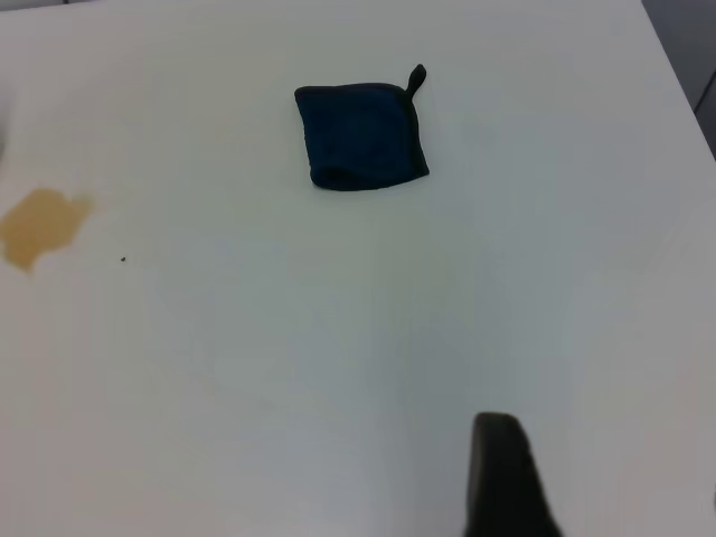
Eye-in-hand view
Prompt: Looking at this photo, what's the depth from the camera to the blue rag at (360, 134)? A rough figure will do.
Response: About 0.62m.

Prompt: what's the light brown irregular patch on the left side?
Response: It looks like a spill or stain on the white surface.

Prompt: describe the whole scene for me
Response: The camera looks down on a mostly bare white tabletop. A folded dark navy cloth with a small loop lies near the top, and a light brown patch sits at the left. A blurry dark gripper finger pokes in from the bottom edge.

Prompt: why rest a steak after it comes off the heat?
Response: So it keeps more juice when cut

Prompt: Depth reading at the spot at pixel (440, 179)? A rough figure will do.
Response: About 0.61m.

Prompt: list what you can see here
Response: A folded dark cloth, a brownish patch, a tiny dark speck and a blurry dark gripper finger, all over a white tabletop.

